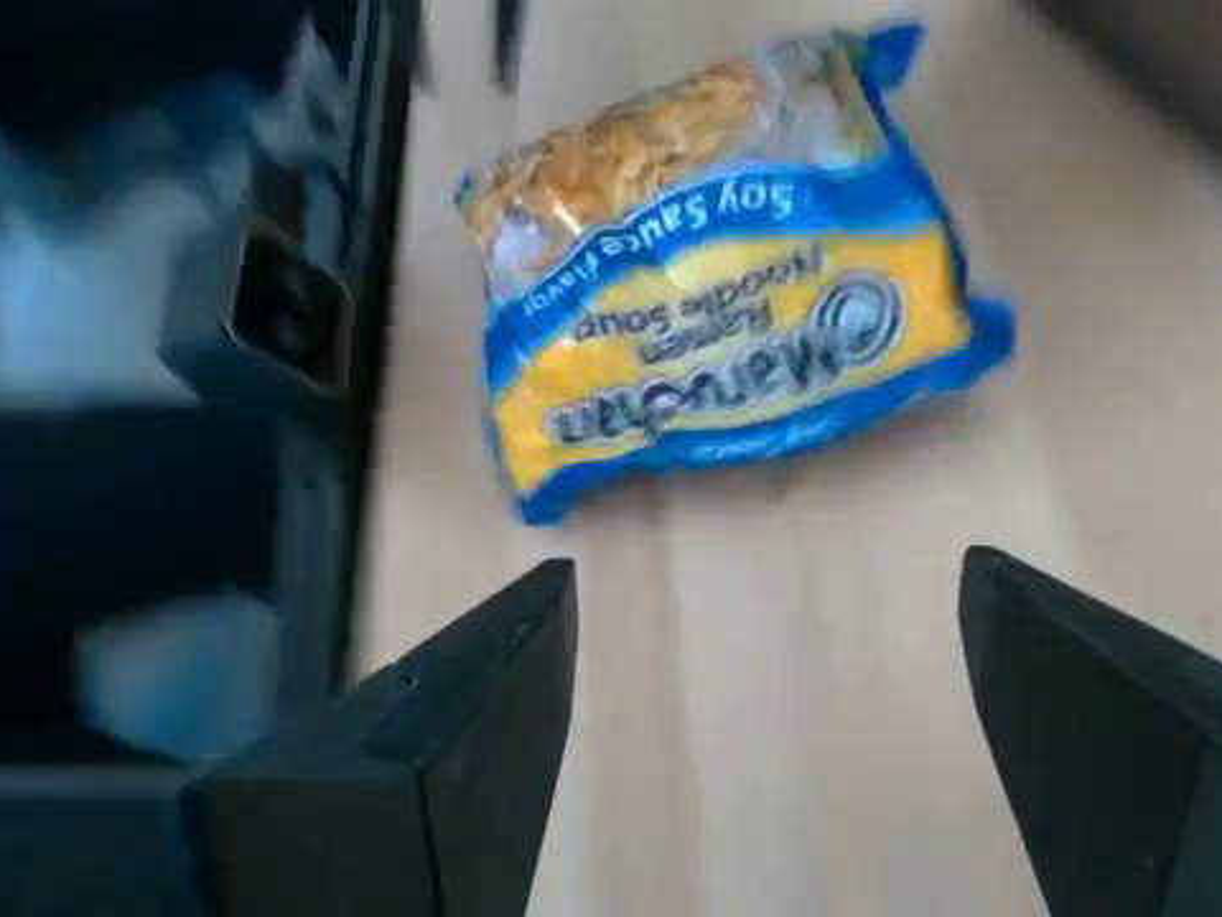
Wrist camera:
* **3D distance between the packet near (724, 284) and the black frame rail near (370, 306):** 14.7 centimetres.
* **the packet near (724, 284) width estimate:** 11.4 centimetres.
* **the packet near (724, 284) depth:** 18.8 centimetres.
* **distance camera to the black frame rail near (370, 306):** 27.8 centimetres.
